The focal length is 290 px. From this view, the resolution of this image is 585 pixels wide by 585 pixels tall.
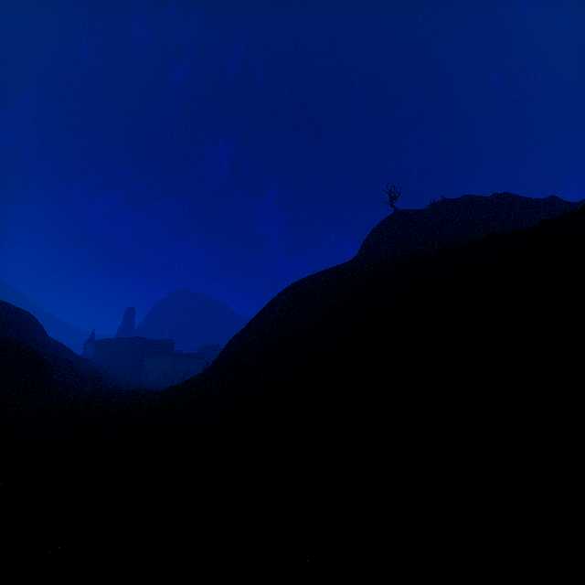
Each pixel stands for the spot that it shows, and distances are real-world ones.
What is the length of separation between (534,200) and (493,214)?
5865 mm

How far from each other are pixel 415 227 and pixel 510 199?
10.5 meters

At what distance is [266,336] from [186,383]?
633 cm

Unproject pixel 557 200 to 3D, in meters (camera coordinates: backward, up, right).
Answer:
(-30.48, 9.57, 27.58)

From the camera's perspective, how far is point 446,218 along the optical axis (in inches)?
1147

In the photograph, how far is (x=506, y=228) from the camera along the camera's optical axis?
24234 mm

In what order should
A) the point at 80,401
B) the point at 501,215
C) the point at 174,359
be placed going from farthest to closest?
the point at 174,359 > the point at 501,215 > the point at 80,401

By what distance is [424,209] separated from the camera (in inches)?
1277

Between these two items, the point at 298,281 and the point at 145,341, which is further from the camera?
the point at 145,341

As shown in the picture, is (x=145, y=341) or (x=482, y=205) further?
(x=145, y=341)

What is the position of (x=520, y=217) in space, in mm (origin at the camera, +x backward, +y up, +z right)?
(-26547, 6844, 20698)

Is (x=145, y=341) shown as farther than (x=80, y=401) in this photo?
Yes

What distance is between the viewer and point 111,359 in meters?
74.1

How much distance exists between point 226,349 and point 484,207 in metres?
28.6

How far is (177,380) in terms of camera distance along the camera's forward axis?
6844 centimetres

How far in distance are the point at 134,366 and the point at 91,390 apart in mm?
49539

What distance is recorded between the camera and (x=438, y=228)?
27.9 meters

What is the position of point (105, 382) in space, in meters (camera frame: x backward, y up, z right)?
(-36.62, -11.27, -23.41)

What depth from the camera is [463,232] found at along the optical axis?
26344 mm

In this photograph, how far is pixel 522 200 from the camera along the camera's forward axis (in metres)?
29.8

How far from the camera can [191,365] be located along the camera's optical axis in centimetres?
7269

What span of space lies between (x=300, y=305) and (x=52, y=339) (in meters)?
46.7

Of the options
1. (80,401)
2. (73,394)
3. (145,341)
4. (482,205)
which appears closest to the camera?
(80,401)
